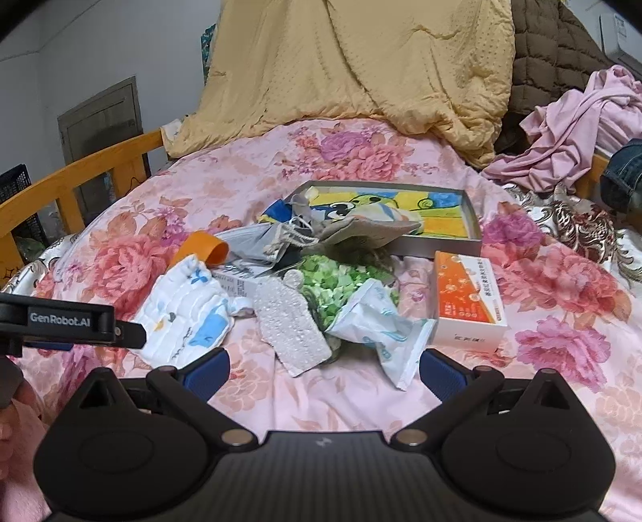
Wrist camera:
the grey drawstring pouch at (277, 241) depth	0.347 m
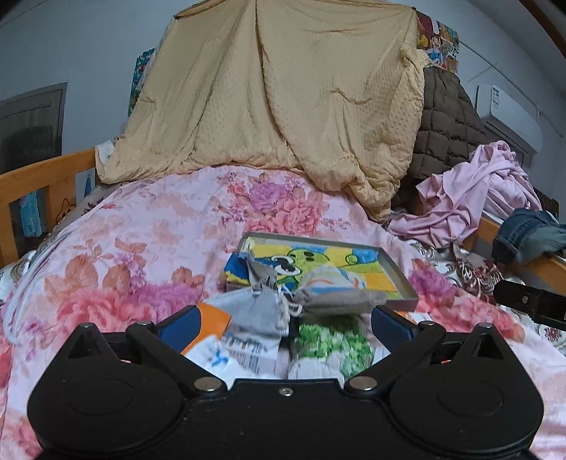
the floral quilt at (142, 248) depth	0.410 m
